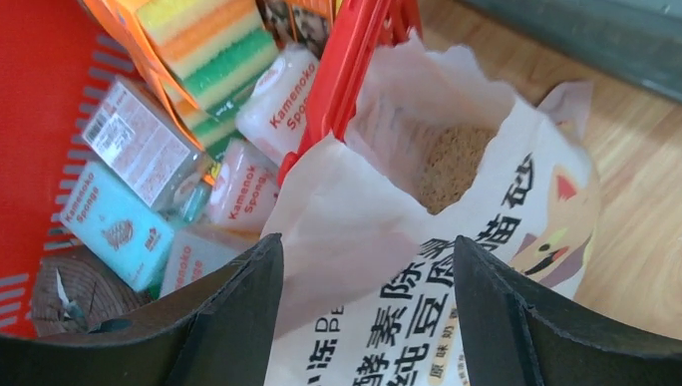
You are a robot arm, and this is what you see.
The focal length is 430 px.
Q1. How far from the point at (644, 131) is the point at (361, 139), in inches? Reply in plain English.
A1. ~10 inches

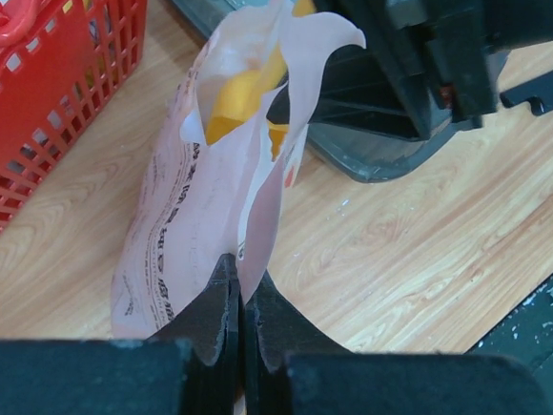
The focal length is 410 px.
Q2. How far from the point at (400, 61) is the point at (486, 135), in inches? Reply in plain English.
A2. ~17 inches

